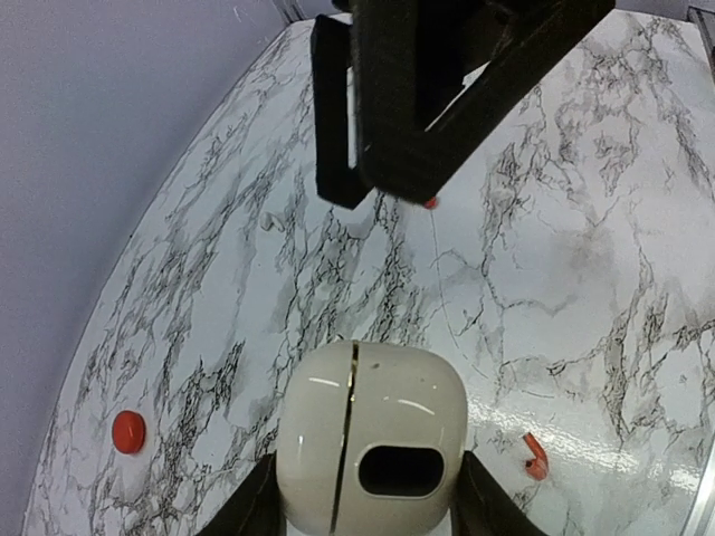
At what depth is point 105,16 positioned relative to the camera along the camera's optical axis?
37.7 cm

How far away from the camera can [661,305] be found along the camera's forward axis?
8.20 inches

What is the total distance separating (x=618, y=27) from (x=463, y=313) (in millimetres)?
419

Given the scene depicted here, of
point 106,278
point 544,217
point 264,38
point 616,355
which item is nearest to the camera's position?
point 616,355

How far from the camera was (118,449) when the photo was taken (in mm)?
318

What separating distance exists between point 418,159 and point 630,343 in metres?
0.229

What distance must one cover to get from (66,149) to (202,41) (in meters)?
0.298

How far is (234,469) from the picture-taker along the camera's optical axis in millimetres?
281

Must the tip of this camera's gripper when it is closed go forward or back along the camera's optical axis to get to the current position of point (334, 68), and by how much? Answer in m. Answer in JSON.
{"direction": "forward", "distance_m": 0.034}

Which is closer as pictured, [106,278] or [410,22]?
[410,22]

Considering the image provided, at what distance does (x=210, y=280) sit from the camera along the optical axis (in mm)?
386

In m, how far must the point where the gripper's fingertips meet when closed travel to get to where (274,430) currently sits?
0.218

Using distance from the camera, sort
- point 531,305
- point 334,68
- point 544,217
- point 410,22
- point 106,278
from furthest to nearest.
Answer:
point 106,278
point 544,217
point 531,305
point 334,68
point 410,22

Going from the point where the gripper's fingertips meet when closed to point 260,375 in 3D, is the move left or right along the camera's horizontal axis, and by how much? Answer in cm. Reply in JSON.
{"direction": "left", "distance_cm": 9.1}

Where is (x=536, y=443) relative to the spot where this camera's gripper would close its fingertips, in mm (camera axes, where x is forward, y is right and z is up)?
(114, 109, -54)

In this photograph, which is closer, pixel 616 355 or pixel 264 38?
pixel 616 355

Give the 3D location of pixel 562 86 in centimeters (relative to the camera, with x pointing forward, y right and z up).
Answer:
(31.7, 20.3, 19.4)

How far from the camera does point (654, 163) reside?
24.8cm

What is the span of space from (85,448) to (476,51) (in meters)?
0.567

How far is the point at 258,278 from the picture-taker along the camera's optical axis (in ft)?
1.174

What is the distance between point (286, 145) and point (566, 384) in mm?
390

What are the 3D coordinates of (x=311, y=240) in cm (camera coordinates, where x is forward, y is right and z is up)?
(35.2, -5.0, 3.3)

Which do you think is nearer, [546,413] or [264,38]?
[546,413]

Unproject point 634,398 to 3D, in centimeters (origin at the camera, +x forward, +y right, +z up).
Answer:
(19.4, 17.6, -8.0)

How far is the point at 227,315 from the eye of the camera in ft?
1.163

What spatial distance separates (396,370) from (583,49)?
1.470 ft

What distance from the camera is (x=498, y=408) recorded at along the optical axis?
0.753 feet
